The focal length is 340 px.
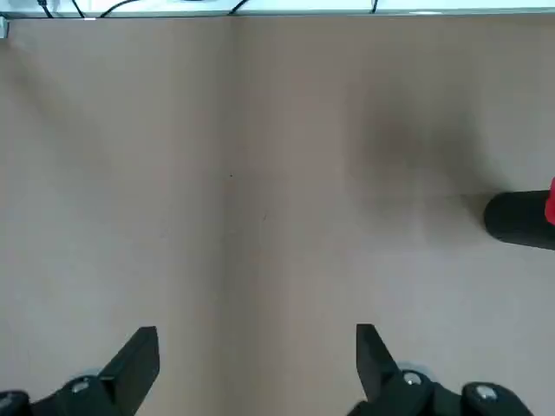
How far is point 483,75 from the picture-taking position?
634mm

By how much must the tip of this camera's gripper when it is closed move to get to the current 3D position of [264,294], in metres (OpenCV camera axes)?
(-0.019, 0.106, 0.481)

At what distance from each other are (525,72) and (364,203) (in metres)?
0.395

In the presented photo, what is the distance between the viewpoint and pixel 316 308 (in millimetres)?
636

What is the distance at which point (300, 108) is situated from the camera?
0.636m

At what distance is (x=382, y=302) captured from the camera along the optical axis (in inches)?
25.02

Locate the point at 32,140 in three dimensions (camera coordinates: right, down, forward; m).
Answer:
(-0.473, -0.132, 0.639)

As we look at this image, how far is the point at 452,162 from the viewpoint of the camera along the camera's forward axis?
24.99 inches

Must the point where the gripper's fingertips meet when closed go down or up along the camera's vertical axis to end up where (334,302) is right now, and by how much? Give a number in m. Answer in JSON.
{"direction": "down", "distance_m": 0.121}

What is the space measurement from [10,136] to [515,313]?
102.2cm

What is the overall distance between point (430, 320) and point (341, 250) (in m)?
0.216

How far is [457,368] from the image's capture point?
634 mm

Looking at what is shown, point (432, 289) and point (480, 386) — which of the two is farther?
point (432, 289)

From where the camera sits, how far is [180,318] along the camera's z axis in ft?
2.090

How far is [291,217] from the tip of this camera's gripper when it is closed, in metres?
0.484

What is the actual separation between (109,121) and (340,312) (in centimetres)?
57.1

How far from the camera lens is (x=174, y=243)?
638mm

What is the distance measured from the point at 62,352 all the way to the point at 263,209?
1.548ft

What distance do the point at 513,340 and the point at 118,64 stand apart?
3.020 ft

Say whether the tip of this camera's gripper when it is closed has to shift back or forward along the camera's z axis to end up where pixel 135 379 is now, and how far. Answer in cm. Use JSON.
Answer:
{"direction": "back", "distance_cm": 3.6}

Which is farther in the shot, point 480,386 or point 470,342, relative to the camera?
point 470,342

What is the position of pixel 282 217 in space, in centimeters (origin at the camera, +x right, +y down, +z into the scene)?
(0.7, 1.6, 63.7)

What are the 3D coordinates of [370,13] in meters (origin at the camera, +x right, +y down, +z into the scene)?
(0.177, -0.378, 0.642)

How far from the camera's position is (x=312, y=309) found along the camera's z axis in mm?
636
